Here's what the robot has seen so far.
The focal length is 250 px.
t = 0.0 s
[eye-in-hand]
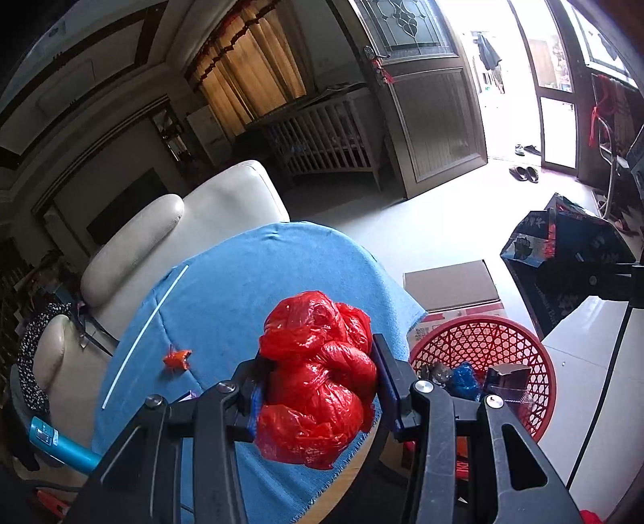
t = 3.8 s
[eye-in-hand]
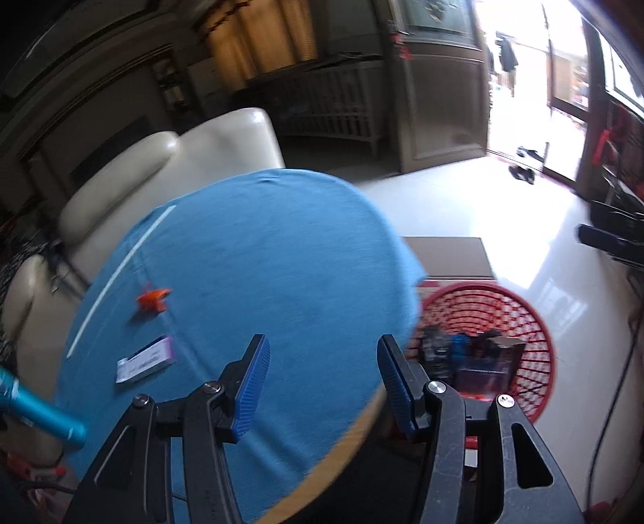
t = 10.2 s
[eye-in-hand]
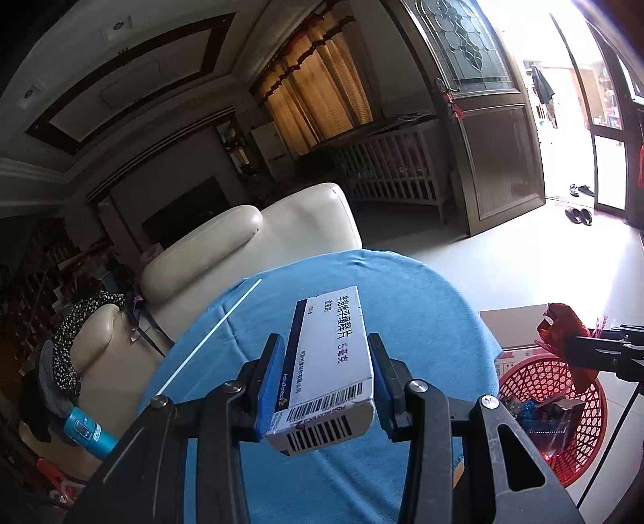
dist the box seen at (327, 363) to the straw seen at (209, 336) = 67.7 cm
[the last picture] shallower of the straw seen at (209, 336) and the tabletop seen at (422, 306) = the tabletop
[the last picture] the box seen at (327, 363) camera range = 9.9 cm
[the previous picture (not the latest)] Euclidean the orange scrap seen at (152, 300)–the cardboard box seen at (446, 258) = 61.3 cm
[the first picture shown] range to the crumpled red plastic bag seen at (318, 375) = 8.3 cm
